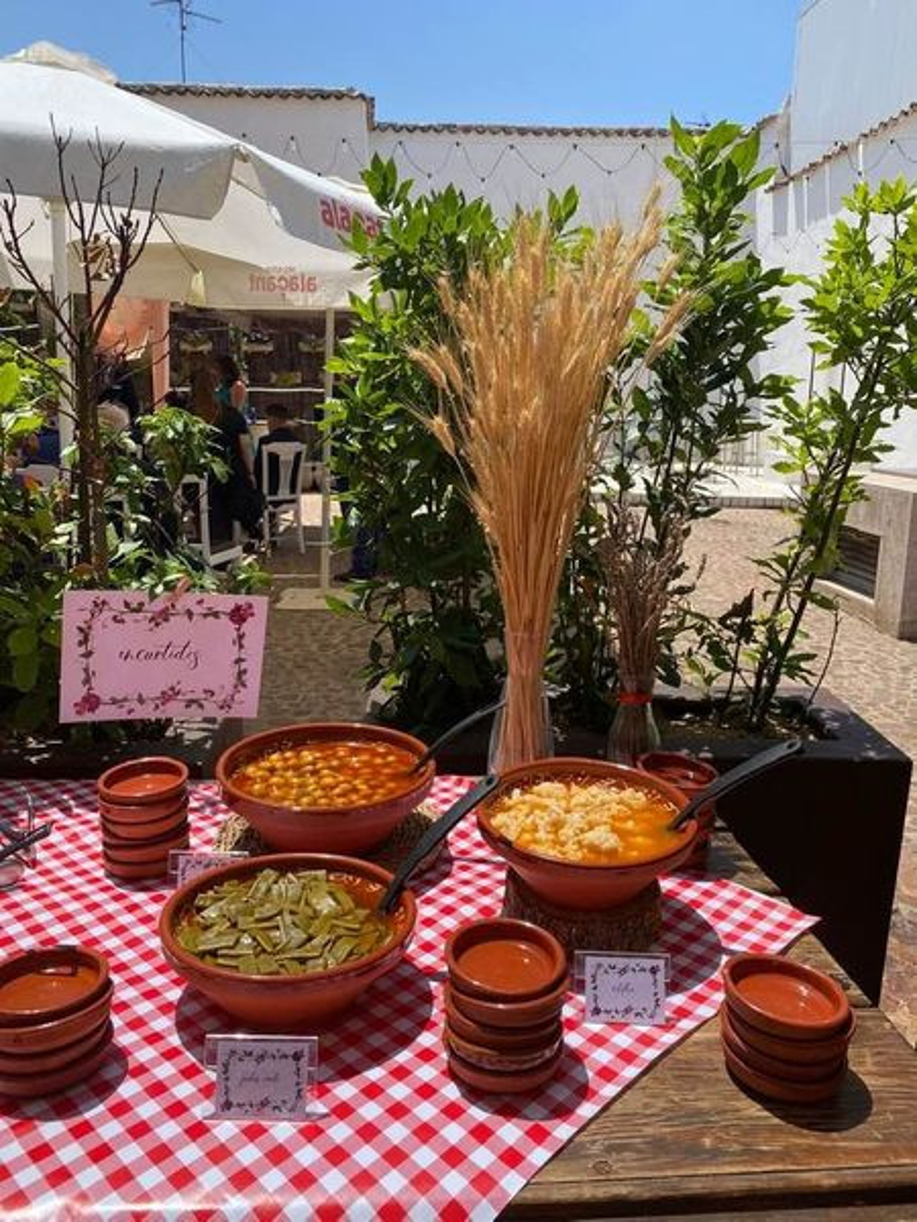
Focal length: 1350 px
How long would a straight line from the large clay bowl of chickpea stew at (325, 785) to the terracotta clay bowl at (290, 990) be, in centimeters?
42.7
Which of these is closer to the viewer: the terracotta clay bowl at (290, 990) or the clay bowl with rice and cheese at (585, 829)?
terracotta clay bowl
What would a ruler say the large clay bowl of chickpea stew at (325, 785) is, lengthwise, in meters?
0.281
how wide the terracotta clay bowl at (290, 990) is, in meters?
0.256
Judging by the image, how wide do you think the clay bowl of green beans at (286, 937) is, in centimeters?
27.8
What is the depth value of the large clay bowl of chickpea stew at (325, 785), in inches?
71.1
